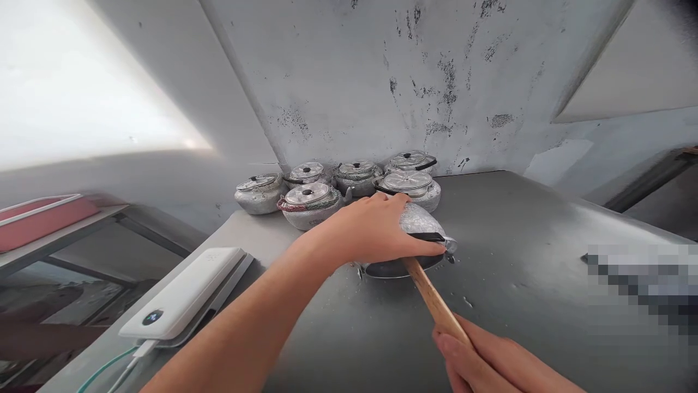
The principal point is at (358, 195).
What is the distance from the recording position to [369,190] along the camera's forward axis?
1.554 feet

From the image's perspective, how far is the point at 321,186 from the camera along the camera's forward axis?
0.41m

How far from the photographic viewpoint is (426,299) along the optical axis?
179 millimetres

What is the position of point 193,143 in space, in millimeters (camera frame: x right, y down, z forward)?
(-498, -208, 520)

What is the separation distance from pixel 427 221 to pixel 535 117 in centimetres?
58.6

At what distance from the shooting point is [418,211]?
0.760 ft

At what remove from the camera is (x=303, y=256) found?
0.456ft

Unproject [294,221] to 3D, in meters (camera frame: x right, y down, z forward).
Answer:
(-0.140, 0.076, 0.377)

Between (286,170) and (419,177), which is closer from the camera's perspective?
(419,177)

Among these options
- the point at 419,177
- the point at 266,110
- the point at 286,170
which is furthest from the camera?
the point at 286,170

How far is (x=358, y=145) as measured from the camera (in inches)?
21.31

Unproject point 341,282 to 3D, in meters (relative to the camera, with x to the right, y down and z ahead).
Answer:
(-0.028, 0.186, 0.277)

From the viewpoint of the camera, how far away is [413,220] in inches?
8.30

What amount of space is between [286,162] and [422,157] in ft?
1.43

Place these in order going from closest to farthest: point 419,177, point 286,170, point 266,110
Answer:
point 419,177 < point 266,110 < point 286,170

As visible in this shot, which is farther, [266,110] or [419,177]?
[266,110]

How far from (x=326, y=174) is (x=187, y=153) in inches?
17.97

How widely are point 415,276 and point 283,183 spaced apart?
45.6cm

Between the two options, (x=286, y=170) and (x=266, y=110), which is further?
(x=286, y=170)

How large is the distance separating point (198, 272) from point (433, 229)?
0.36 m

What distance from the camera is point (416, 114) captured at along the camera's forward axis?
1.570ft

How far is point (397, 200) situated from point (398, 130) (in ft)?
1.31

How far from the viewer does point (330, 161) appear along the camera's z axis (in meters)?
0.58
